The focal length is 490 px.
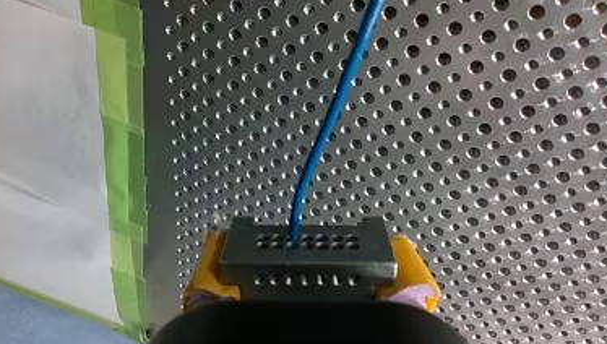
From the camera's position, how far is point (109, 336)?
69.4 cm

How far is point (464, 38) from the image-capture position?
299 millimetres

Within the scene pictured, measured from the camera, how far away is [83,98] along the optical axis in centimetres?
42.6

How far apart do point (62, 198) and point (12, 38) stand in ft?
0.607

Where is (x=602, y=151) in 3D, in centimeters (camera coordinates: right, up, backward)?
(19.2, 1.3, -31.6)

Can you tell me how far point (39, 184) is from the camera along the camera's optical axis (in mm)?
529

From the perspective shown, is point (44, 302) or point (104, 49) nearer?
point (104, 49)

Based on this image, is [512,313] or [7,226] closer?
[512,313]

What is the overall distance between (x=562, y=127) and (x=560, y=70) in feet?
0.130

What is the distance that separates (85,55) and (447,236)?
326mm

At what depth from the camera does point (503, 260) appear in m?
0.392

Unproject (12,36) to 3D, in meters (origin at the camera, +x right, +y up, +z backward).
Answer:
(-0.243, 0.113, -0.409)

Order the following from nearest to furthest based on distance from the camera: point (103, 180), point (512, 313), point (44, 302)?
point (512, 313)
point (103, 180)
point (44, 302)

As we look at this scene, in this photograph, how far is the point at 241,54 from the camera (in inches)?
13.82

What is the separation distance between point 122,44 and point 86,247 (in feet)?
0.947

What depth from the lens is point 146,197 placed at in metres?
0.477

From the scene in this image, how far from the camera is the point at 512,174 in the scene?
34.5cm

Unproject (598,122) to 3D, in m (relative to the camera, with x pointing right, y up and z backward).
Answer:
(0.183, 0.031, -0.306)

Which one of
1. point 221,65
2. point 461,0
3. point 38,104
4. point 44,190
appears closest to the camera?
point 461,0

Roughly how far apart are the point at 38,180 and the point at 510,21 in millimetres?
482

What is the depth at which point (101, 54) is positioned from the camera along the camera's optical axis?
0.389 metres

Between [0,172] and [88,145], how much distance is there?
16.2 centimetres
